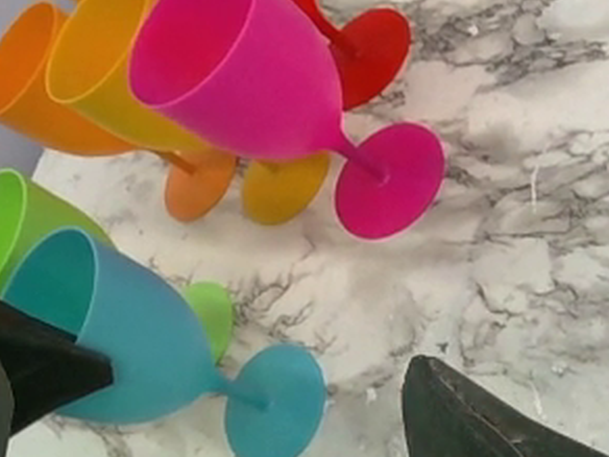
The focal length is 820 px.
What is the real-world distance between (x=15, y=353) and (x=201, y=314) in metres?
0.242

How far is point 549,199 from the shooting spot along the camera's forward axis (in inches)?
16.50

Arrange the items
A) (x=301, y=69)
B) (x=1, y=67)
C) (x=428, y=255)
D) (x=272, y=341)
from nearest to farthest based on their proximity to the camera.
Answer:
(x=301, y=69) → (x=428, y=255) → (x=272, y=341) → (x=1, y=67)

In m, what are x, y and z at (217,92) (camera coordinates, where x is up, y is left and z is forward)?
(0.059, 0.038, 0.358)

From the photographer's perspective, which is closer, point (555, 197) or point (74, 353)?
point (74, 353)

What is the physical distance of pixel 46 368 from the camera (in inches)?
12.55

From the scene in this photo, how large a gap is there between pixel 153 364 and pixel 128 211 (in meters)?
0.314

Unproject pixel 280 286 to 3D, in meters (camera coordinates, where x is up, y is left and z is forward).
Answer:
(-0.037, 0.016, 0.512)

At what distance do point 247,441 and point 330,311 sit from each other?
0.091m

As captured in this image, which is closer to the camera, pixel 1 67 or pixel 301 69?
pixel 301 69

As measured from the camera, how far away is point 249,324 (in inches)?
20.33

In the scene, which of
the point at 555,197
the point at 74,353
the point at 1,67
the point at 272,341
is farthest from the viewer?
the point at 1,67

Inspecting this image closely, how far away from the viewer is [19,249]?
0.406 metres

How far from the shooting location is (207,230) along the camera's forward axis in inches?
22.91

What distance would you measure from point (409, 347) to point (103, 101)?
206 millimetres

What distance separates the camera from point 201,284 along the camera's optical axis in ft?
1.836

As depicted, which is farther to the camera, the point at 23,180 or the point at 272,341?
the point at 272,341

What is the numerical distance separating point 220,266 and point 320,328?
0.109 m

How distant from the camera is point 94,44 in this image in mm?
478

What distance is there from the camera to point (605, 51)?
0.435 metres

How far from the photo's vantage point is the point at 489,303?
415mm

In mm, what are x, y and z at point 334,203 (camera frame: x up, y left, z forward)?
(15, -18, 510)

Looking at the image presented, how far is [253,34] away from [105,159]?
15.57 inches
